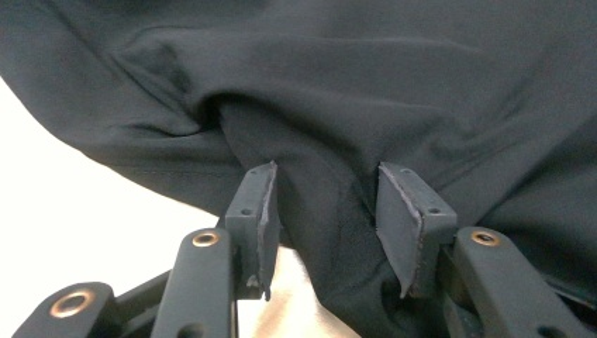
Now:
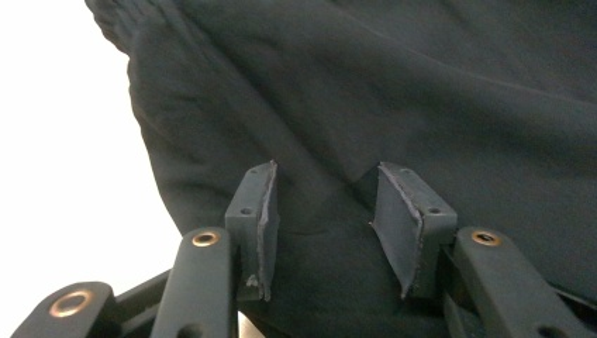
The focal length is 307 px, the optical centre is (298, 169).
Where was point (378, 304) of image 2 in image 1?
moved
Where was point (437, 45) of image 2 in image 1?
[521, 76]
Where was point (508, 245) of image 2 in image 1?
on the gripper
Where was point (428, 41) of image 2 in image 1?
[512, 71]
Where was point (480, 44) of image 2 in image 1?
[570, 77]
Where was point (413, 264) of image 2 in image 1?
on the gripper
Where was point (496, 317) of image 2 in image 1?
on the gripper
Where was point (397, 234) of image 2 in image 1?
on the gripper
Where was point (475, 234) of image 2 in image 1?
on the gripper
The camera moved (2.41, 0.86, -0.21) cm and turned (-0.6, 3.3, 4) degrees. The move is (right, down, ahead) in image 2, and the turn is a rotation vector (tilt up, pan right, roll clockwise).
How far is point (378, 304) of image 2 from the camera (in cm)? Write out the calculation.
Same point in image 1: it moved, so can't triangulate
Estimated depth: about 9.0 cm
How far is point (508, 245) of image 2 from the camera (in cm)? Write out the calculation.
Same point in image 1: it moves with the camera, so can't triangulate
Estimated depth: about 6.4 cm
